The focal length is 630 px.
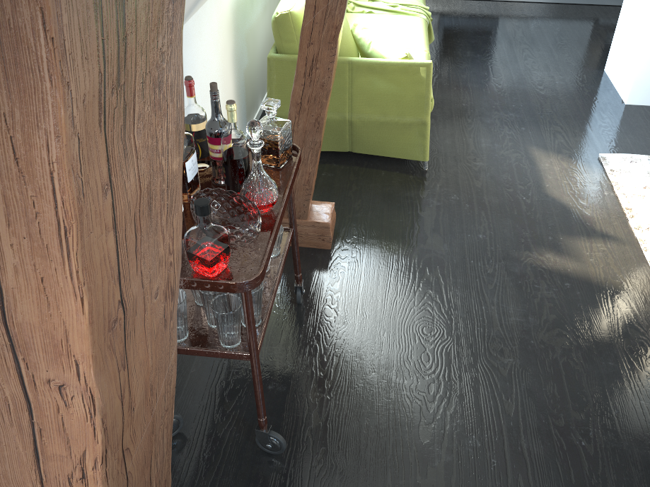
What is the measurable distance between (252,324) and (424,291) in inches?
44.3

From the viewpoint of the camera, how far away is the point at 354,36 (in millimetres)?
3373

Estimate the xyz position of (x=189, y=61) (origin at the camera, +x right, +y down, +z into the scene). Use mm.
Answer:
(-566, -761, 2614)

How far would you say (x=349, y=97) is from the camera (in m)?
3.29

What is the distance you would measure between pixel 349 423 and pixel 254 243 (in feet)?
2.51

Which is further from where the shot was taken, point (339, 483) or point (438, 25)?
point (438, 25)

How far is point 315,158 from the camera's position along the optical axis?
104 inches

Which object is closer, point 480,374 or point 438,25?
point 480,374

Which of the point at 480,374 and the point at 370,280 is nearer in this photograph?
the point at 480,374

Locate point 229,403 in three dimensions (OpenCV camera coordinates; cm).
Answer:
(-33, 56, 219)

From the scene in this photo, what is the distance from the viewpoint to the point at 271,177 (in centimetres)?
184

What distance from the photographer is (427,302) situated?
2.61m

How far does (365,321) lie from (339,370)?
280 mm

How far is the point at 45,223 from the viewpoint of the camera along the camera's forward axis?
26 cm

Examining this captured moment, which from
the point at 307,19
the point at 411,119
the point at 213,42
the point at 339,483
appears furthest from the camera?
the point at 411,119

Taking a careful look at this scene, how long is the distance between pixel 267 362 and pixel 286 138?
841 millimetres

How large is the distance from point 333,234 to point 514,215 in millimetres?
925

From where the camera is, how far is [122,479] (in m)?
0.41

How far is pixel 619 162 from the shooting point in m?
3.54

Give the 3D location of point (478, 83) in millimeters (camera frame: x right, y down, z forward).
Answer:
(1094, -1140, 4455)

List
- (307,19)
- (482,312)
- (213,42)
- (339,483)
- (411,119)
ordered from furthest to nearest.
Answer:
(411,119) → (213,42) → (482,312) → (307,19) → (339,483)

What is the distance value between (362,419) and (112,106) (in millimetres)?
1984

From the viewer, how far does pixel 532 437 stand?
2.08 m
